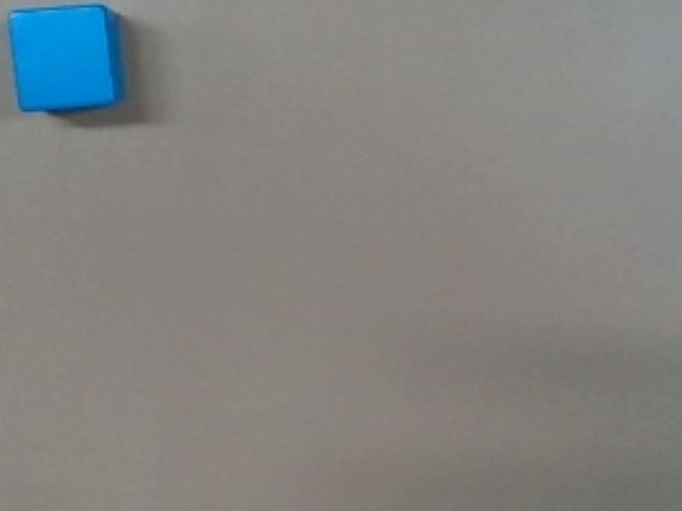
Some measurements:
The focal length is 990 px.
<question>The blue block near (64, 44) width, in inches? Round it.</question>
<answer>about 2 in</answer>
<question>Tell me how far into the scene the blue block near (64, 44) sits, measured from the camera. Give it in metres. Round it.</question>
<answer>about 0.49 m</answer>
